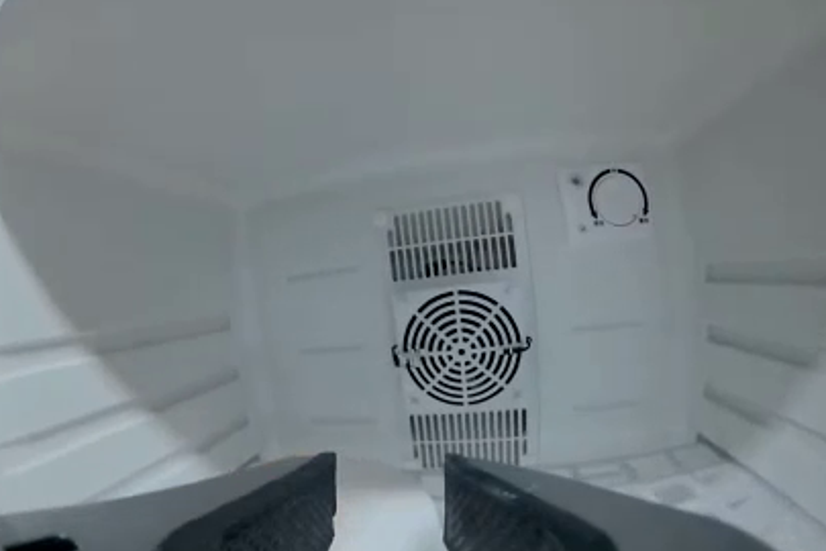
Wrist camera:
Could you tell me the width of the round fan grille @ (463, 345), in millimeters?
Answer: 84 mm
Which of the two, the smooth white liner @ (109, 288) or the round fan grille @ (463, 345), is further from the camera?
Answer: the round fan grille
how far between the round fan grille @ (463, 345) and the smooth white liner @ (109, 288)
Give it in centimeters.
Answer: 22.0 cm
